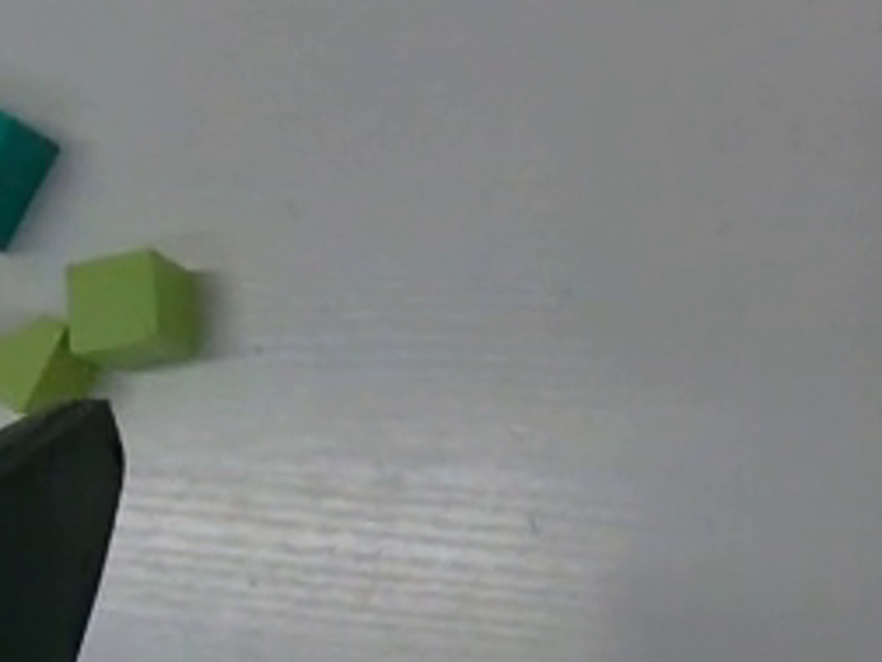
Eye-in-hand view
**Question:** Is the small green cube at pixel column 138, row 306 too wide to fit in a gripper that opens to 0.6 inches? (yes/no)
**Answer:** Yes.

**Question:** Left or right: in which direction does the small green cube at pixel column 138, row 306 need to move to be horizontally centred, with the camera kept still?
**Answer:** Right.

